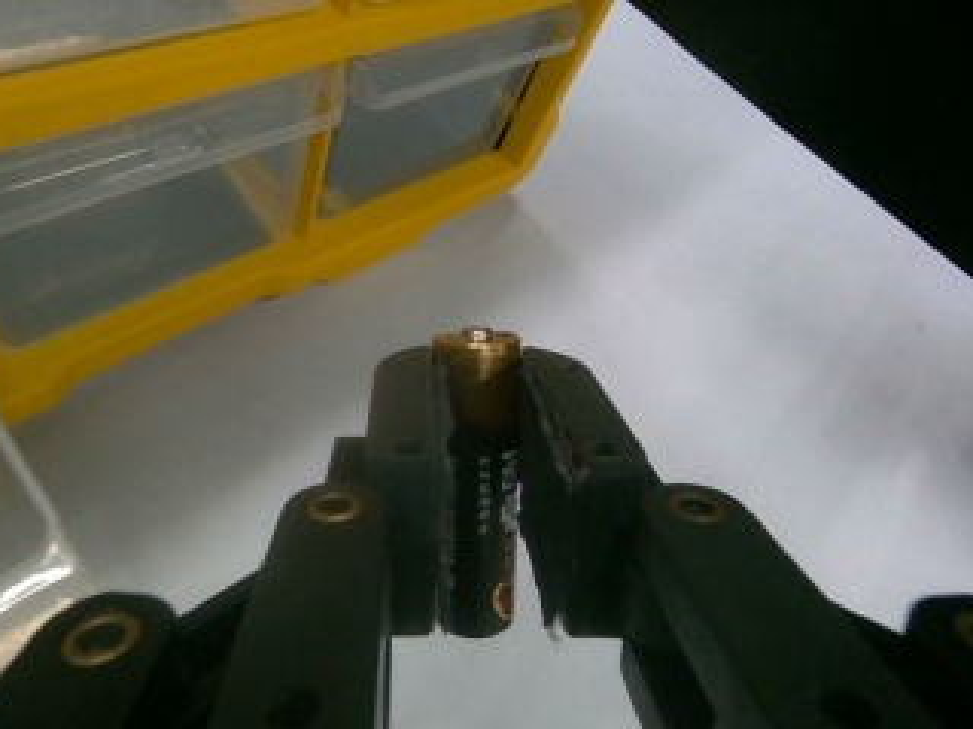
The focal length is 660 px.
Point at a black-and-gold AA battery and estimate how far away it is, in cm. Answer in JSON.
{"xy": [478, 353], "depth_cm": 9.0}
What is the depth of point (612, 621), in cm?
6.8
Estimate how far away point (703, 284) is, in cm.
35.6
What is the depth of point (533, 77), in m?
0.291
